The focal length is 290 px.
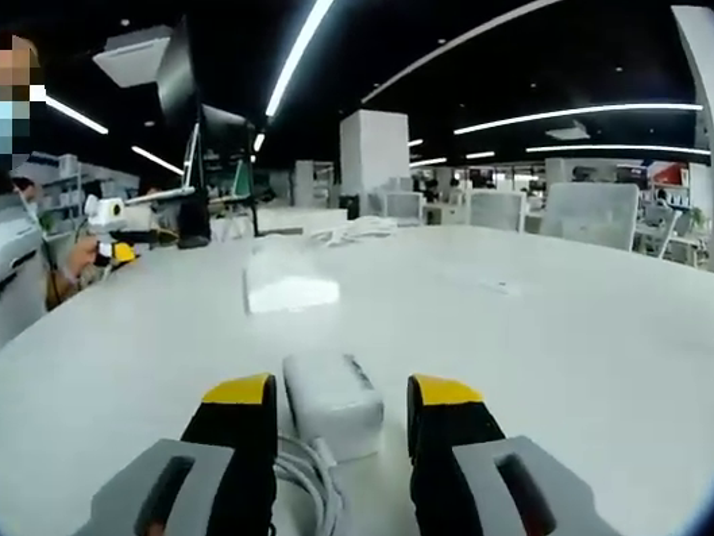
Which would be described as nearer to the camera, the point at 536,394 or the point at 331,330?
the point at 536,394

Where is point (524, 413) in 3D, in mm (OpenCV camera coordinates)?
(98, 85, 128)

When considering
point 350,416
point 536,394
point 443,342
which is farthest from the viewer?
point 443,342

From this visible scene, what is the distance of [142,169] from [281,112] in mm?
3157

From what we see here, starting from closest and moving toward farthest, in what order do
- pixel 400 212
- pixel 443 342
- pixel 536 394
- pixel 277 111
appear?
pixel 536 394 < pixel 443 342 < pixel 400 212 < pixel 277 111

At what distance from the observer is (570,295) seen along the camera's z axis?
0.294m

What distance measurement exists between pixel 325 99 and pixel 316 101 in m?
0.219

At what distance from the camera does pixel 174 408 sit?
0.130 metres

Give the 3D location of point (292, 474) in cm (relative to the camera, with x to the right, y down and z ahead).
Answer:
(-2.6, 8.7, 9.3)

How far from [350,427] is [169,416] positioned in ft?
0.368

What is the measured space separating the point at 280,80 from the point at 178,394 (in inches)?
165.97

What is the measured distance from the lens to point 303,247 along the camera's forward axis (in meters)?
0.661

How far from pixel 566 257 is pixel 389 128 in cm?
504.5

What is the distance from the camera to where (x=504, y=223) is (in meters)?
1.768

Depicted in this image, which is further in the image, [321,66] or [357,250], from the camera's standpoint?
[321,66]

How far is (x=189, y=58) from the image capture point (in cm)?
62.5

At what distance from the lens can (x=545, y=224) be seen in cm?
96.4

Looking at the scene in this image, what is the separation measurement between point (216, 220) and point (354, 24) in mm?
2559

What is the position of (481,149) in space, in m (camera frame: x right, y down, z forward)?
(2.358, -2.199, 4.651)

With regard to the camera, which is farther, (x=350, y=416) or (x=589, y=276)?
(x=589, y=276)

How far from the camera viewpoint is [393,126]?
4.844m

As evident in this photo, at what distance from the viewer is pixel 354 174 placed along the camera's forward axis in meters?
5.100

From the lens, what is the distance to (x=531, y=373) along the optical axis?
0.165 m
